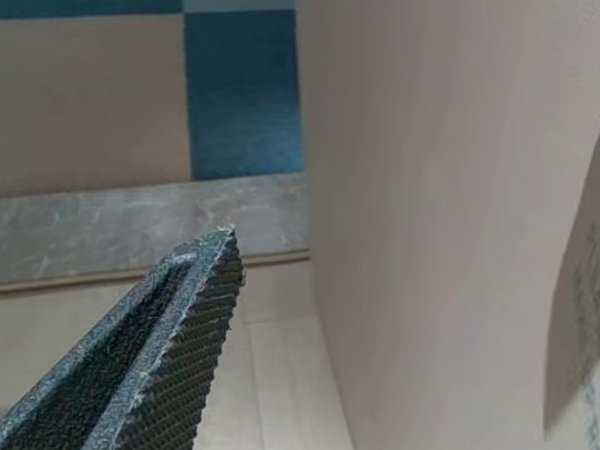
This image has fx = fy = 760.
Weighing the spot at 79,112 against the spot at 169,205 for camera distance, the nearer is the spot at 169,205.
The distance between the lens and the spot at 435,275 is 50 cm.
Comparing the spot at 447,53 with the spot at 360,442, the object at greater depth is the spot at 360,442.
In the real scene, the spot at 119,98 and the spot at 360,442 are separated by 110 cm, point to point.
